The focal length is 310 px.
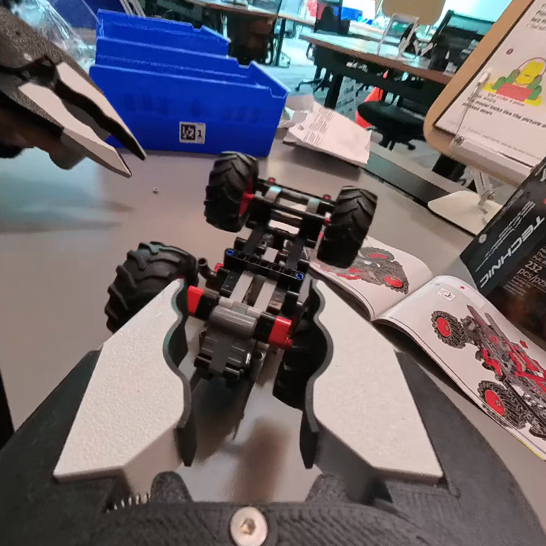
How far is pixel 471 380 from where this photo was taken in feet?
0.880

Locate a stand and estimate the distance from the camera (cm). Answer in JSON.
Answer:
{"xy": [542, 56], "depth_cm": 43.3}

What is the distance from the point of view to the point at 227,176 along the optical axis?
192mm

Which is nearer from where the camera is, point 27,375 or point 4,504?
point 4,504

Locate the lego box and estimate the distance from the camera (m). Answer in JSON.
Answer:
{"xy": [542, 226], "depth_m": 0.325}

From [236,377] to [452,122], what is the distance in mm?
490

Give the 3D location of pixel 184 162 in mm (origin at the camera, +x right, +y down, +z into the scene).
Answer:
(-139, -165, 499)

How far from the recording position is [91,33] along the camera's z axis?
0.751 meters

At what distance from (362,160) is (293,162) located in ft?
0.385

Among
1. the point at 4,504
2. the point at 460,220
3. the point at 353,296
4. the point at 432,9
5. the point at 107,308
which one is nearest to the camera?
the point at 4,504

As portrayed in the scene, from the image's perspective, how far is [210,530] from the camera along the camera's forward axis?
44 millimetres

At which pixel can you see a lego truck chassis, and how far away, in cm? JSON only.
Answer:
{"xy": [263, 267], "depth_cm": 19.0}

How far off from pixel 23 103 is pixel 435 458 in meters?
0.352

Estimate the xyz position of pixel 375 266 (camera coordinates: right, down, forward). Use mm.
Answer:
(111, -3, 360)

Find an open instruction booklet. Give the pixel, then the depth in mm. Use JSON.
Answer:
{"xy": [461, 360], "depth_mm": 279}

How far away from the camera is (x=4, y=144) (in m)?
0.307

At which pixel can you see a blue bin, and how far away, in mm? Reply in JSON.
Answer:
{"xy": [190, 97], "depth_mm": 477}

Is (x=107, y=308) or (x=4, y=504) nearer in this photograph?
(x=4, y=504)

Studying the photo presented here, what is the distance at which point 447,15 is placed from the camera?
2.245m

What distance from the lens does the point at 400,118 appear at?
2.247 metres

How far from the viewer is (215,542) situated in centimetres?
4.3

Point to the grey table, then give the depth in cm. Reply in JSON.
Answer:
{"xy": [44, 279], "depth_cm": 25.7}

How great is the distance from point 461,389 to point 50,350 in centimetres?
31.8
